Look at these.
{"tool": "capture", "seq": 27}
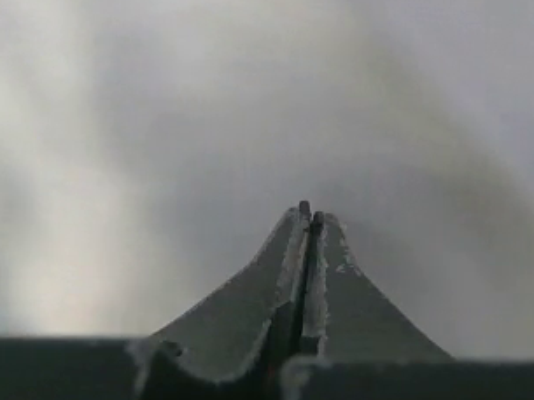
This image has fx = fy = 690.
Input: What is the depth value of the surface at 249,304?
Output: 9.4 centimeters.
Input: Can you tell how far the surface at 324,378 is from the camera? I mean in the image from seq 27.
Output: 3.4 centimeters.
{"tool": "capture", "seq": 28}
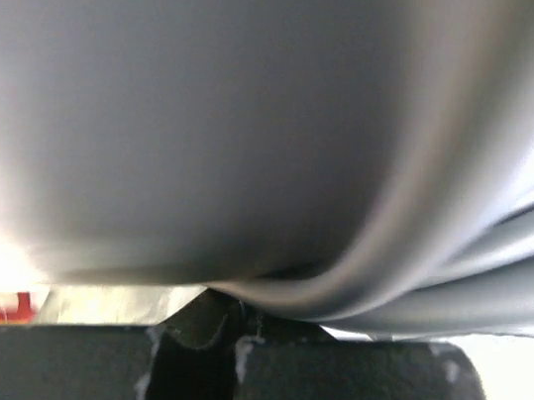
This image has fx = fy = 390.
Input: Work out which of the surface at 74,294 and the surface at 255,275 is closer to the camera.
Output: The surface at 255,275.
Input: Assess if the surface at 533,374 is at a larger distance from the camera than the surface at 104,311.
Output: Yes.
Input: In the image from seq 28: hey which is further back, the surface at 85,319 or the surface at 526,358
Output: The surface at 526,358.
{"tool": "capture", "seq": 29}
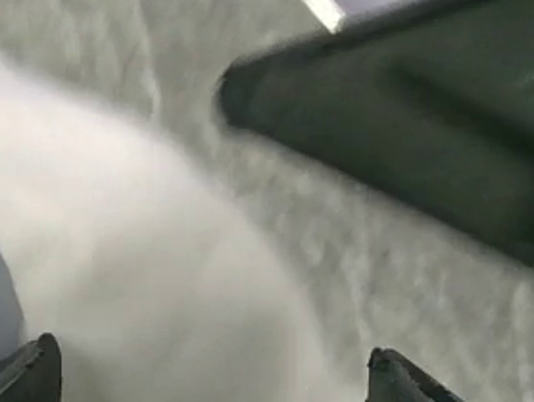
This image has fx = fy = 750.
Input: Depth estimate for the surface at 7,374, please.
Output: 12.0 centimeters.
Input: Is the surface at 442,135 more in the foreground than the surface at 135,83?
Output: Yes.
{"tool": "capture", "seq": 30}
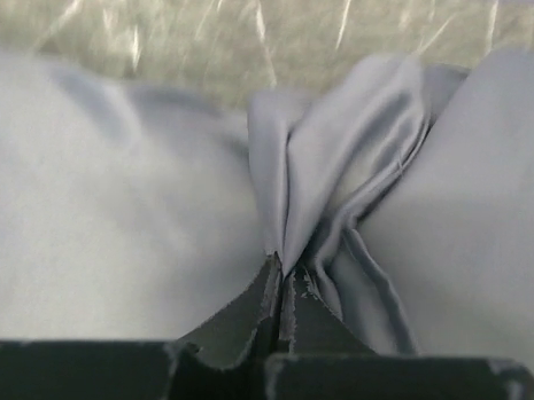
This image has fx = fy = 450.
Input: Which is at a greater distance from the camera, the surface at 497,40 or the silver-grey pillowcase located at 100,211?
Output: The surface at 497,40.
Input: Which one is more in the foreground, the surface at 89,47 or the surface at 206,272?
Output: The surface at 206,272.
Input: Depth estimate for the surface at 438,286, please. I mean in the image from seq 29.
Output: 50.9 centimeters.
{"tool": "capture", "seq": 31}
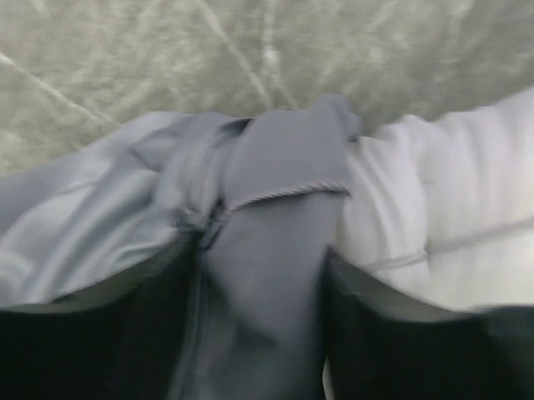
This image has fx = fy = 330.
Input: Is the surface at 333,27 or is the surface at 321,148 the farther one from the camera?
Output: The surface at 333,27.
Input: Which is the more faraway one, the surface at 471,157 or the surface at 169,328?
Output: The surface at 471,157.
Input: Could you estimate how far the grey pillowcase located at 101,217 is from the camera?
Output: 16.4 centimeters.
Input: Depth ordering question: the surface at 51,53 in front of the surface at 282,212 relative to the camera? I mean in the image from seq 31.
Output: No.
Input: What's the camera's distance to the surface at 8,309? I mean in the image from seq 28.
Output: 15.1 centimeters.
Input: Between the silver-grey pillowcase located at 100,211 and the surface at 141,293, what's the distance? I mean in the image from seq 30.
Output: 5.2 centimeters.
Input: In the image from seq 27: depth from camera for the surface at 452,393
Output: 3.3 centimeters.
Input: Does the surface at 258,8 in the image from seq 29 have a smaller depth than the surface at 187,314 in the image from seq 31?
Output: No.
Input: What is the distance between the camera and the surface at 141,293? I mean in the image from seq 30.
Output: 24.6 centimeters.
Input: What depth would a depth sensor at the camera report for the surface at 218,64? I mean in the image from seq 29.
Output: 49.0 centimeters.
